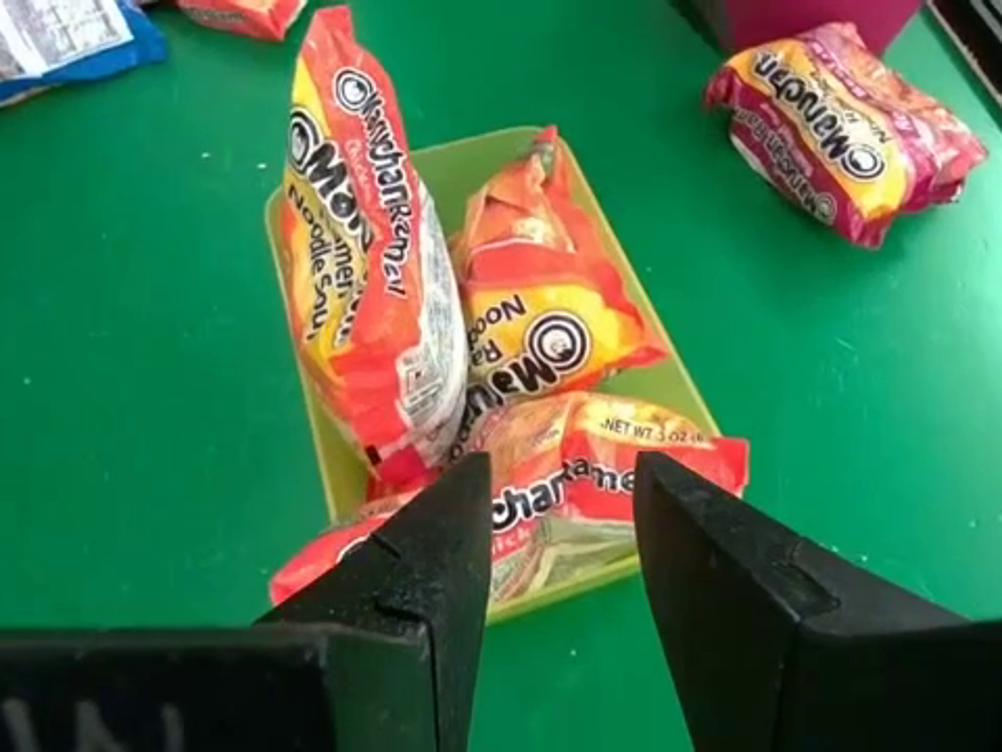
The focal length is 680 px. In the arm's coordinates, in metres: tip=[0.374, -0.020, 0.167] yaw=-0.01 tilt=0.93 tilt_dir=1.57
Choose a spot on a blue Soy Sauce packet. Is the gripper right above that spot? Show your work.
Blue Soy Sauce packet: at (5, 49)
Spot straight below the gripper: (548, 665)
Offset right in the image ≈ -0.297 m
Offset up in the image ≈ 0.308 m
Image right, in the arm's axes = (cos(yaw), sin(yaw)) = (cos(-0.01), sin(-0.01)) = (1.000, -0.010)
Image up, in the arm's axes = (-sin(yaw), cos(yaw)) = (0.010, 1.000)
Move = offset right × image right + offset up × image up = -0.297 × (1.000, -0.010) + 0.308 × (0.010, 1.000) = (-0.294, 0.311) m
Target = tip + move = (0.374, -0.020) + (-0.294, 0.311) = (0.080, 0.291) m
Distance to move = √((-0.294)² + 0.311²) = 0.428 m
Lined up (within 0.02 m)? 0.428 ≥ 0.02, so no
